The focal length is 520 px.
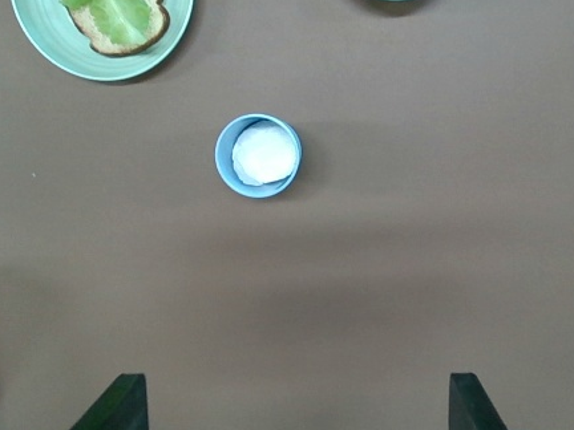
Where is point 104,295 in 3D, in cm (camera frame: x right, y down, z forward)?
(-21.9, 9.6, 64.7)

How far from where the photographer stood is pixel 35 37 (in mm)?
568

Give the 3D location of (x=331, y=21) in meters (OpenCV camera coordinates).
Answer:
(0.048, -0.209, 0.546)

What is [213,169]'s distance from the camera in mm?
597

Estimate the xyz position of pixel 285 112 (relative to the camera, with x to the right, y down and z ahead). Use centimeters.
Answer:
(-0.2, -11.5, 57.3)

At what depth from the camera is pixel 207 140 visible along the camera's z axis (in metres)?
0.591

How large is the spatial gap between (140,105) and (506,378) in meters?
0.534

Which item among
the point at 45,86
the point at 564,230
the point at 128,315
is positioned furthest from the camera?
the point at 128,315

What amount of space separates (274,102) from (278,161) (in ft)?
0.214

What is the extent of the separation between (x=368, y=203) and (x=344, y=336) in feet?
0.535

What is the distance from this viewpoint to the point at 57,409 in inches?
27.08

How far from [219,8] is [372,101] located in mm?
195

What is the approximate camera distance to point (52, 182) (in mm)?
626

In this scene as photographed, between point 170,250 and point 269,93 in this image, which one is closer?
point 269,93

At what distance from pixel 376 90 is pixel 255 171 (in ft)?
0.532

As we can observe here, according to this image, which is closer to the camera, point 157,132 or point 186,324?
point 157,132

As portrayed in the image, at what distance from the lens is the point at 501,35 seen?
52.4cm

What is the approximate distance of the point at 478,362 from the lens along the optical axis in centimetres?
60.1

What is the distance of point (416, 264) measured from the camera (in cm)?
58.7

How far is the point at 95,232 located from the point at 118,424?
528 millimetres

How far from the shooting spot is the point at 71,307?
65.6 cm

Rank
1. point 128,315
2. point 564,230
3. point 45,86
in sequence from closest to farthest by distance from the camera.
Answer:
point 564,230
point 45,86
point 128,315
